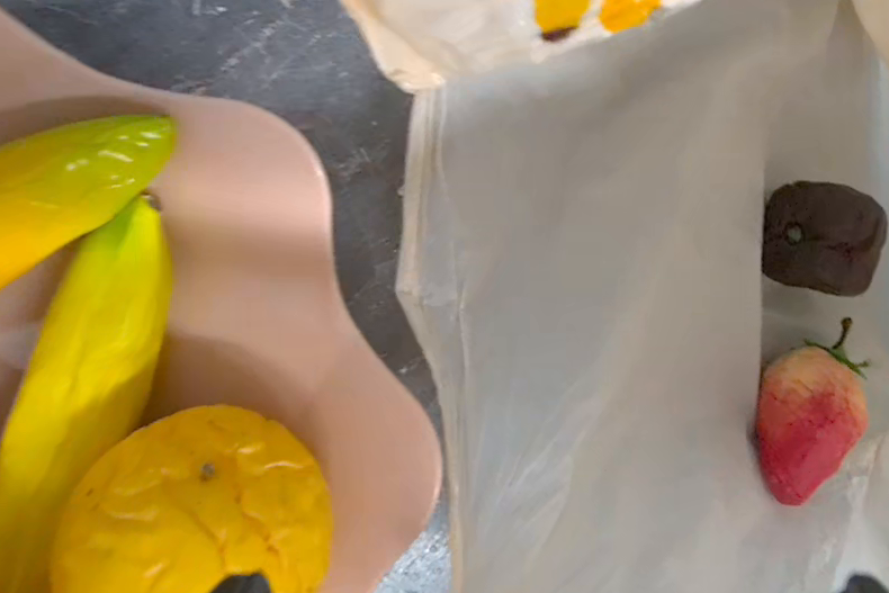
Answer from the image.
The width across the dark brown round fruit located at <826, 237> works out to 2.3 inches.
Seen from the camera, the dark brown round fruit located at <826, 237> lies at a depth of 14.8 inches.
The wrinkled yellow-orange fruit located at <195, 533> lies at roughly 6.9 inches from the camera.
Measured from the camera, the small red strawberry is 14.1 inches away.
